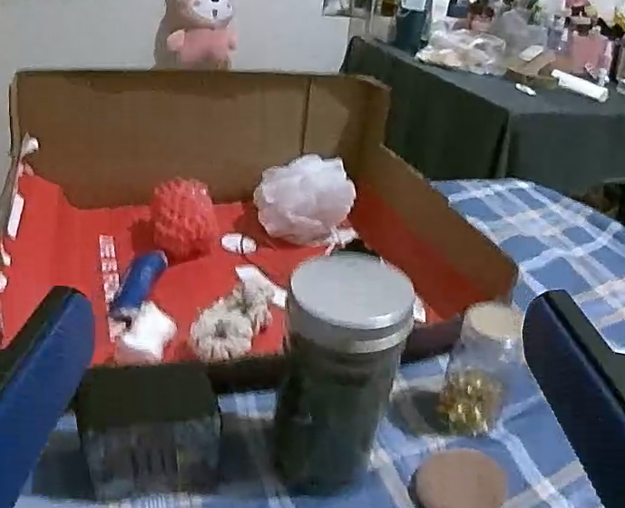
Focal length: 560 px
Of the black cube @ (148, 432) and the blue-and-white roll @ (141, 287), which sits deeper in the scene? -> the blue-and-white roll
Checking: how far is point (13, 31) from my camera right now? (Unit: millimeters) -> 1128 mm
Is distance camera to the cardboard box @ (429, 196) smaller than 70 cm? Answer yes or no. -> yes
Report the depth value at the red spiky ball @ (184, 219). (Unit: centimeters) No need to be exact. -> 44 cm
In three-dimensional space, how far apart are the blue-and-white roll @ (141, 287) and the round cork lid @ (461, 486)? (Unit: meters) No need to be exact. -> 0.26 m
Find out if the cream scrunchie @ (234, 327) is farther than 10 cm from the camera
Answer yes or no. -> yes
